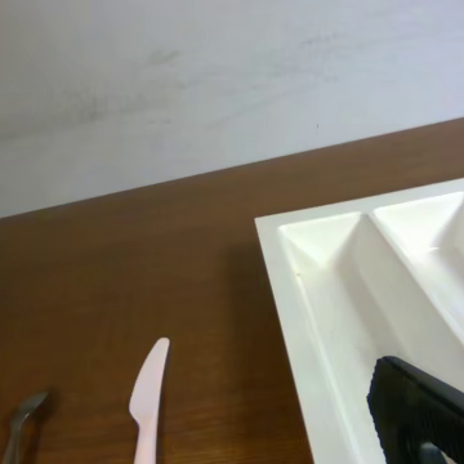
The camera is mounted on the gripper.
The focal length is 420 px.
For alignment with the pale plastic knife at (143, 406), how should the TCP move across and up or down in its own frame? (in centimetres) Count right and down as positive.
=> [-2.2, 16.4]
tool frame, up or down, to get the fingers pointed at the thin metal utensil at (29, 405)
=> down
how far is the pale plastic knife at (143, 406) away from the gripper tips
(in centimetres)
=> 21.4
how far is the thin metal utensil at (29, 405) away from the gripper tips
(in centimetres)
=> 25.8
